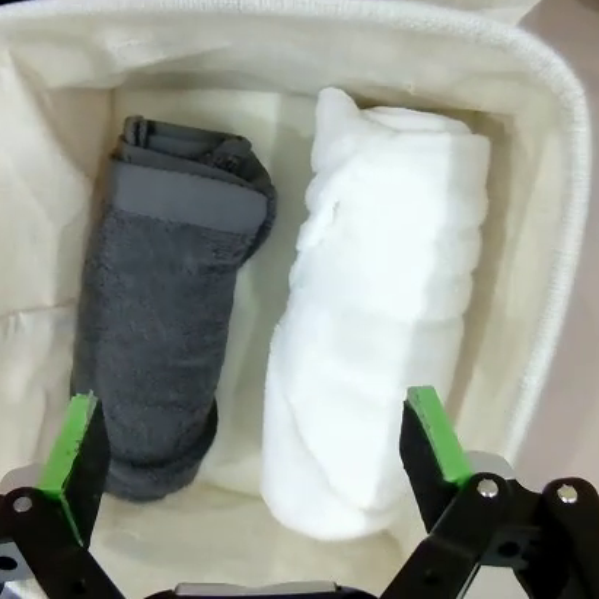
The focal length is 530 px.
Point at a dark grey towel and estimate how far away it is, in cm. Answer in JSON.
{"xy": [191, 209], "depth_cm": 22.2}
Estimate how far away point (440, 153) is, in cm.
19.0
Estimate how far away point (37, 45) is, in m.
0.176
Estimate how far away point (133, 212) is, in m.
0.225
